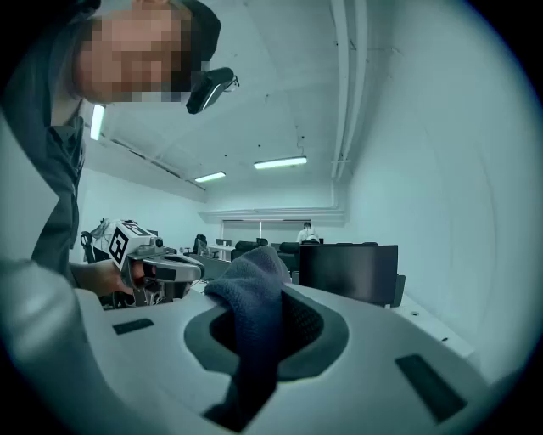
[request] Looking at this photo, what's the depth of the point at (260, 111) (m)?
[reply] Roughly 2.033 meters.
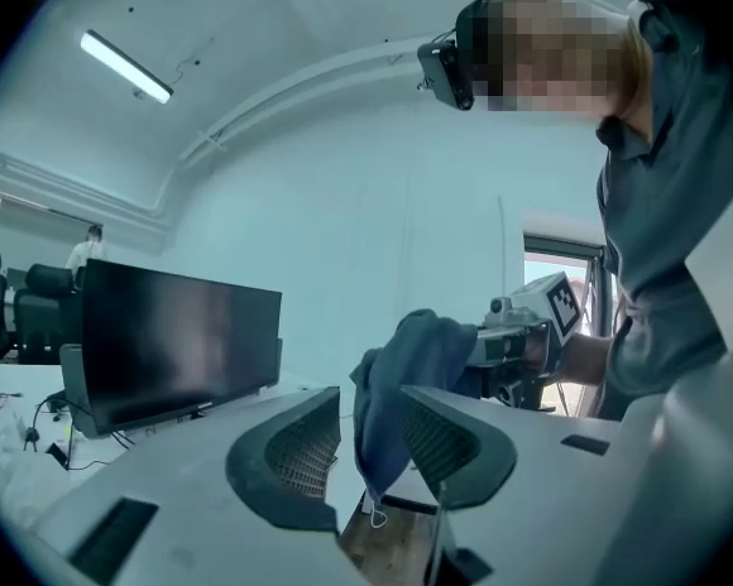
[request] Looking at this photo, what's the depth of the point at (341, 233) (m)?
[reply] Roughly 1.151 meters.
